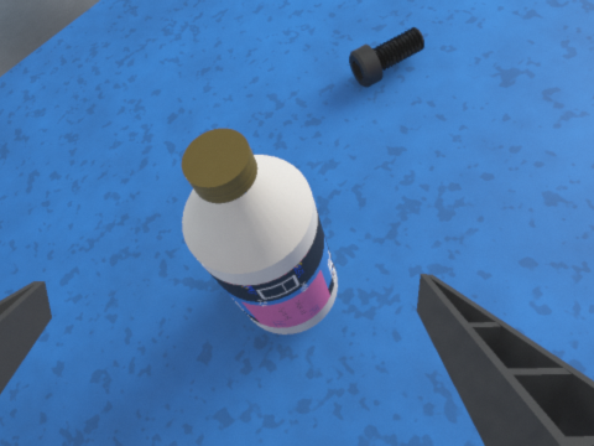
(1) What is the Euclidean distance between the bolt @ column 384, row 56 and the bottle @ column 258, row 232? [cm] Leave out the unit.
Solution: 23.1
(2) distance from camera to the bolt @ column 384, row 56? [cm] Leave out the unit.
Solution: 37.9
(3) how much behind the bottle @ column 258, row 232 is the surface at column 537, row 200
[cm] Leave out the unit.
Solution: 11.1
(4) What's the camera's distance to the surface at column 271, row 268? [cm] Leave out the unit.
Solution: 22.1
(5) How far off is the surface at column 114, row 71 from whoever took this picture? [cm] Leave out the unit.
Solution: 47.1
(6) how far away is the surface at column 114, row 71 from the surface at column 159, row 203
[cm] Leave out the unit.
Solution: 18.0
